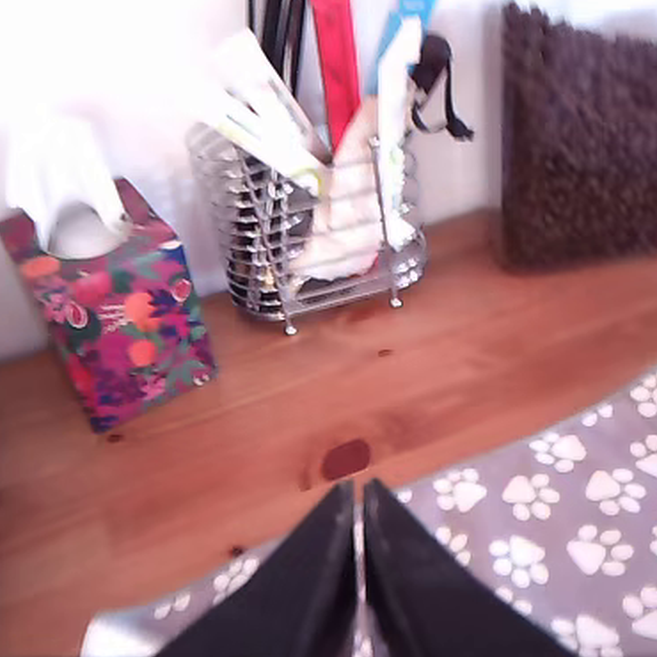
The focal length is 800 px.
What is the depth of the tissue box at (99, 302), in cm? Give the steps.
True size: about 9.3 cm
Opposite edges: (49, 327), (185, 261)
Apparent size = sqrt((185 - 49)^2 + (327 - 261)^2) = 151 px
Distance from the camera = focal length * true size / apparent size = 800 * 9.3 / 151 = 49.3 cm
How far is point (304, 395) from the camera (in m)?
0.564
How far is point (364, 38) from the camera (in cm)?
58.4
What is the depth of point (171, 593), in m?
0.448
